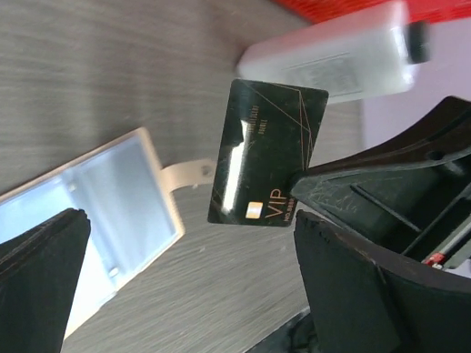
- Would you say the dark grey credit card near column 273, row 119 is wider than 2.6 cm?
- yes
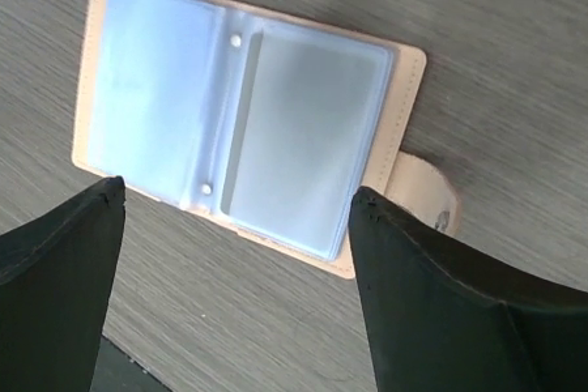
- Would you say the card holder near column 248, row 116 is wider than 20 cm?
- no
